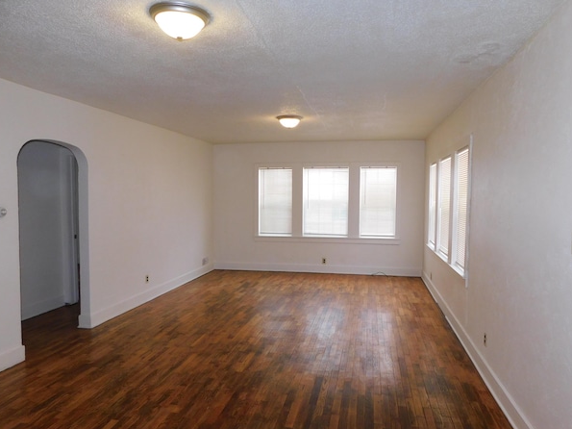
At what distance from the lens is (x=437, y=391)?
3.06m

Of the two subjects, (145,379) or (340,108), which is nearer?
(145,379)

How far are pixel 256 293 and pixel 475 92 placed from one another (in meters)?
4.13

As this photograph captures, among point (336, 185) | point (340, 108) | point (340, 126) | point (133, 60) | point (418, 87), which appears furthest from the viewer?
point (336, 185)

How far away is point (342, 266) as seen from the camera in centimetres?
762

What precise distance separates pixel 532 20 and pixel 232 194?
250 inches

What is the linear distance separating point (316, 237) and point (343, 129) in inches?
95.9

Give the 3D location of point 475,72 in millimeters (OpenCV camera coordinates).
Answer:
(1593, -1192, 3210)

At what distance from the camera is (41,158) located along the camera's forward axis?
5201 mm

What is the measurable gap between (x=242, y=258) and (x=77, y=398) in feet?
16.8

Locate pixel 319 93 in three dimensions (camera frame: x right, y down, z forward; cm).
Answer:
(34, -123, 394)

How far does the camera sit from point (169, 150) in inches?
247

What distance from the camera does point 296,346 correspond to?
3.98m

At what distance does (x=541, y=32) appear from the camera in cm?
232

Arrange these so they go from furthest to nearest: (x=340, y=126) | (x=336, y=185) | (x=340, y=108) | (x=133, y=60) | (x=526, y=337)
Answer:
(x=336, y=185)
(x=340, y=126)
(x=340, y=108)
(x=133, y=60)
(x=526, y=337)

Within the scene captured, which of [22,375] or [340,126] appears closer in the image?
[22,375]

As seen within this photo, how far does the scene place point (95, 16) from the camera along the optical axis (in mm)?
2298

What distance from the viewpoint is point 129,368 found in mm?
3500

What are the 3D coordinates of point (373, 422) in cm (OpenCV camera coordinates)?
(61, 144, 265)

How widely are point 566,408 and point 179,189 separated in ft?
19.2

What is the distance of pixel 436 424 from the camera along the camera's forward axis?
8.56ft

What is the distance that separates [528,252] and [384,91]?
210 centimetres

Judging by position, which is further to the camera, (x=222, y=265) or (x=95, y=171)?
(x=222, y=265)
